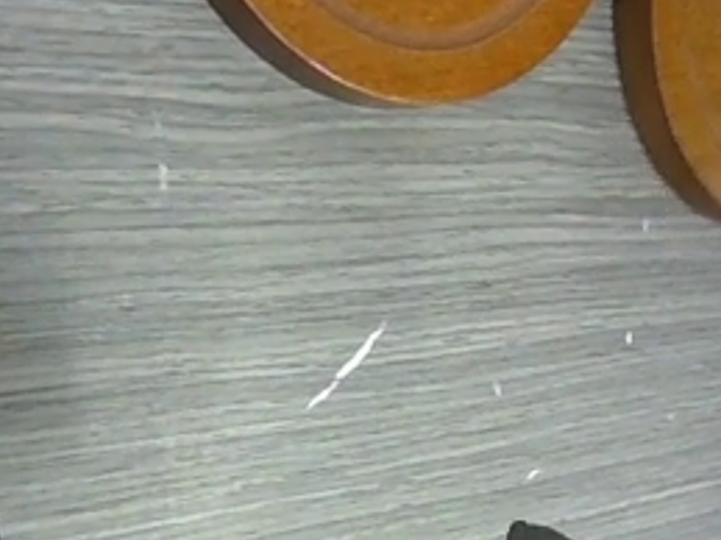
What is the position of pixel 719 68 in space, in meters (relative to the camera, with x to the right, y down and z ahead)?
(0.083, -0.046, 0.270)

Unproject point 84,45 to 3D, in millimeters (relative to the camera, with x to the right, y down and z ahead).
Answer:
(-47, -38, 189)

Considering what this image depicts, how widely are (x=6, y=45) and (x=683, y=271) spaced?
17.6cm

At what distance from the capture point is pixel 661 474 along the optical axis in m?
0.284

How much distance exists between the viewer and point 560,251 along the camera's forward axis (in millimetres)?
258

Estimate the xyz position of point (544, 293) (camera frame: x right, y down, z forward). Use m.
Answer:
(0.042, 0.006, 0.256)

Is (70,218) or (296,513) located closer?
(70,218)

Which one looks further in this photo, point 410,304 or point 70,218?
point 410,304

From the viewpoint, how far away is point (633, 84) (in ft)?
0.862

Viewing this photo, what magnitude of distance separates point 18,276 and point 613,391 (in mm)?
151

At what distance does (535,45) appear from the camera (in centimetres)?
23.5

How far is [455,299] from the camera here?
241 mm

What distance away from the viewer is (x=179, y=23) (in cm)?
20.0

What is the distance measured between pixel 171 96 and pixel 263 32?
2.0 centimetres

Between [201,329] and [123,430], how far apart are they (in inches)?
0.95

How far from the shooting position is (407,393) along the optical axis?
0.771ft

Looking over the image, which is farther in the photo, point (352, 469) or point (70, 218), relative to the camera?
point (352, 469)

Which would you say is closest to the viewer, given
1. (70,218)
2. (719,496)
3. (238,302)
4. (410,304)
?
(70,218)

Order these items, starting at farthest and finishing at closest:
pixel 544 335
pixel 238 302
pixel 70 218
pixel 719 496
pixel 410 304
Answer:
pixel 719 496
pixel 544 335
pixel 410 304
pixel 238 302
pixel 70 218

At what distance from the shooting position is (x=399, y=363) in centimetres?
23.3

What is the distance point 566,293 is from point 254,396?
8.5cm

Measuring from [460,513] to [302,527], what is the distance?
0.043 meters

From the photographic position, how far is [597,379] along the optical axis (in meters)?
0.268
